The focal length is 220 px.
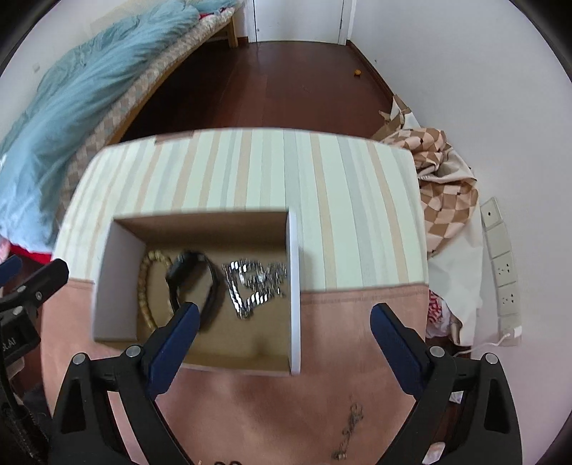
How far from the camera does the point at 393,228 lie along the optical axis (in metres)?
0.237

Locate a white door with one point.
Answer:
(300, 18)

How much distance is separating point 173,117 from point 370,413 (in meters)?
1.372

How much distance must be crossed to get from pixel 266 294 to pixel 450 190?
0.611 m

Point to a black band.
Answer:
[214,282]

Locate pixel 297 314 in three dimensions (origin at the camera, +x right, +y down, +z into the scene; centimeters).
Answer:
(0.8, 4.6, 13.6)

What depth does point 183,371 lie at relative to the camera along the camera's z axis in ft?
0.588

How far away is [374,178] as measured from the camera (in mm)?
262

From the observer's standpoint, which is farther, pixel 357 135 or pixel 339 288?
pixel 357 135

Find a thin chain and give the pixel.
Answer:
(348,429)

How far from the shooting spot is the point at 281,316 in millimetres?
201

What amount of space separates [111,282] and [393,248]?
0.971 feet

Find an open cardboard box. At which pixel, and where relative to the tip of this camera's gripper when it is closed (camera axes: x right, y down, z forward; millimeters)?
[294,286], offset (6, -8, 14)

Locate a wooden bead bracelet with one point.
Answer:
(142,286)

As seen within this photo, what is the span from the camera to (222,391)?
174mm

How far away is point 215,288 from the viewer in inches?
7.93

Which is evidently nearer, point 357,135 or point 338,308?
point 338,308

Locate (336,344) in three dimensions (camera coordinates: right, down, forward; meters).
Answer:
(0.050, 0.098, 0.192)

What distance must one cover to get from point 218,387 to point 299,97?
1.250 m

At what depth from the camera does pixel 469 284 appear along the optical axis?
0.441m

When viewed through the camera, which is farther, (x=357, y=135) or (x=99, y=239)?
(x=357, y=135)

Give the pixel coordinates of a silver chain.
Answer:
(254, 282)

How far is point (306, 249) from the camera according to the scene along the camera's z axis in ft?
0.745
